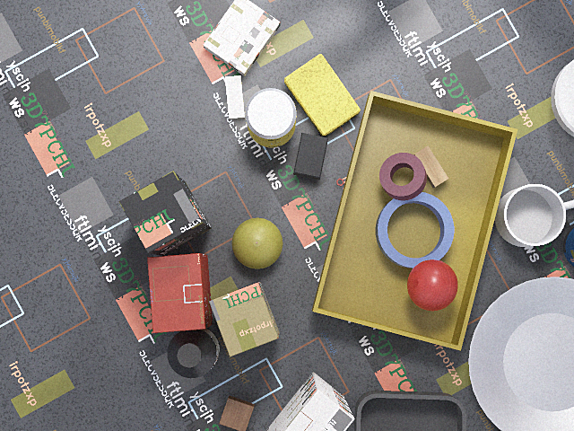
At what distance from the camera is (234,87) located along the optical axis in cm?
183.4

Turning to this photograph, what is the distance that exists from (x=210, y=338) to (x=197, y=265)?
115 mm

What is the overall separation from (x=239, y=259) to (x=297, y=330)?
5.13 inches

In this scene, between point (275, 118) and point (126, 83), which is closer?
point (275, 118)

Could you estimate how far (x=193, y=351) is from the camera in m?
1.689

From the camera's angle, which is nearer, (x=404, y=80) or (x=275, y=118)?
(x=275, y=118)

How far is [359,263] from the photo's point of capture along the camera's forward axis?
183.7 centimetres

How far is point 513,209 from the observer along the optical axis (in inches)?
72.41

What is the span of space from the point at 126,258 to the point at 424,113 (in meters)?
0.451

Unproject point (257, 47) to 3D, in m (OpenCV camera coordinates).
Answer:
(-0.039, -0.228, 1.825)

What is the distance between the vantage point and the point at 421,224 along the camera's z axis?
183.9 centimetres

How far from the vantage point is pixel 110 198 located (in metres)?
1.843

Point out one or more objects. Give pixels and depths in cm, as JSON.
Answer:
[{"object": "box", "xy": [245, 319], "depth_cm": 164.6}]

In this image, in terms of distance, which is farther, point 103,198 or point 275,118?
point 103,198

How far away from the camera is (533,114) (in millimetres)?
1849

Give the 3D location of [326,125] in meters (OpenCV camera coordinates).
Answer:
(0.054, -0.122, 1.818)

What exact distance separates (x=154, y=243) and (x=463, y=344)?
1.541 feet

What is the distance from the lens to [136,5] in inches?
73.04
